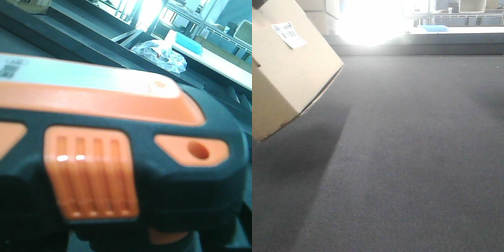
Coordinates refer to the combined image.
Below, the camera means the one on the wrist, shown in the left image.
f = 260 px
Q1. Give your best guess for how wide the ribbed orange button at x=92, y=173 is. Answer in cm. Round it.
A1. 2 centimetres

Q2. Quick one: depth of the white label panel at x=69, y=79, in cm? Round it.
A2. 8 centimetres

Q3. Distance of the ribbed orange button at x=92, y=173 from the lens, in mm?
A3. 60 millimetres

